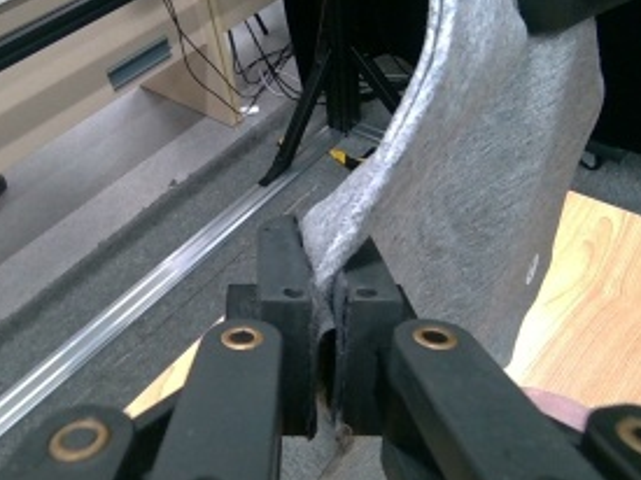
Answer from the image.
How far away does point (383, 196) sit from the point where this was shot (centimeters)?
9.8 centimeters
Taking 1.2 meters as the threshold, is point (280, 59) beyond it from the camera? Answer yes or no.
yes
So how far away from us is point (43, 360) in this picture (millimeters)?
1160 millimeters
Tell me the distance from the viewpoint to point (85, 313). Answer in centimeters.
124.0 centimeters
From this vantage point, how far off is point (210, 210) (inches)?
57.4 inches
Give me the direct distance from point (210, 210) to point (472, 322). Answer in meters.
1.321 meters
